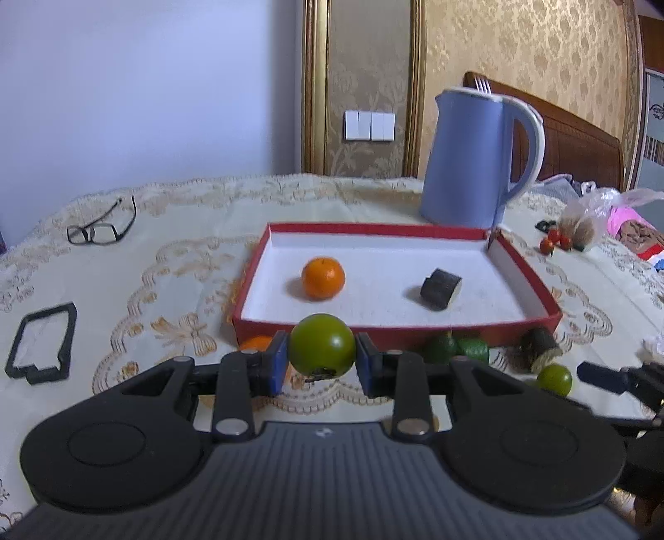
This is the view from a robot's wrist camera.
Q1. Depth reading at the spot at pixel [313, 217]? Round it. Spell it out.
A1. forty-nine centimetres

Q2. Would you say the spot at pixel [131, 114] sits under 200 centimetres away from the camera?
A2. yes

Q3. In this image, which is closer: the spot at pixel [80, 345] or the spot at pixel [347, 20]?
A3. the spot at pixel [80, 345]

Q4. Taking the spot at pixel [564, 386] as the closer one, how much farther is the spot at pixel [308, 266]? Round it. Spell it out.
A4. twelve centimetres

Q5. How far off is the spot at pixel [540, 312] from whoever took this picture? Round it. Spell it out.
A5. twenty-seven centimetres

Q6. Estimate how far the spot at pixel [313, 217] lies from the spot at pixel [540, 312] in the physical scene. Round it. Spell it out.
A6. thirty-six centimetres

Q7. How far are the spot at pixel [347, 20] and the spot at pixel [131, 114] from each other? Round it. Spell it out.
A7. seventy-two centimetres

